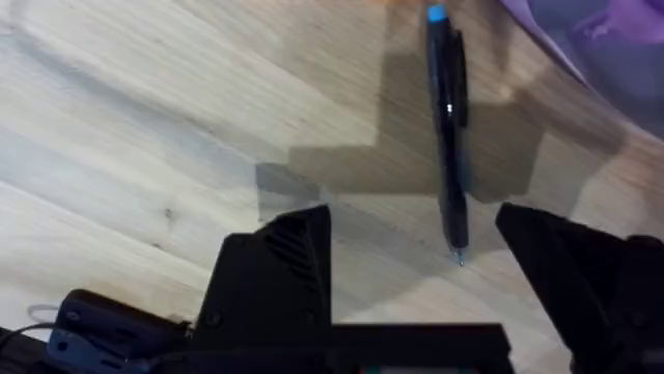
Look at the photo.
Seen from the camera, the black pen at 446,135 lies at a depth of 19.0 centimeters.
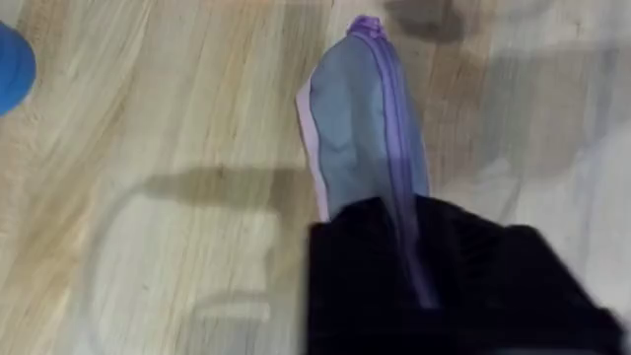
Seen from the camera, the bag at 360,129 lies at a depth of 19.5 centimeters.
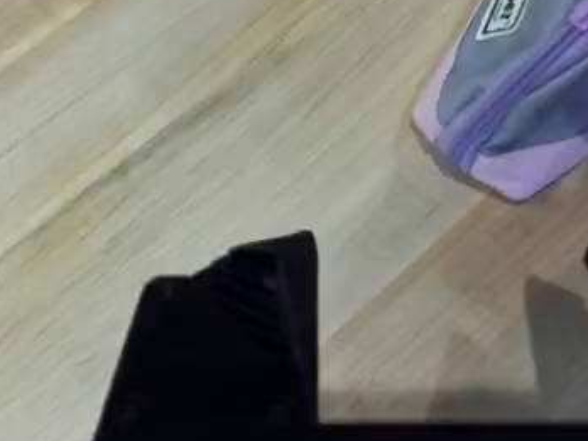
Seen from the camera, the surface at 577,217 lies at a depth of 28.3 centimeters.
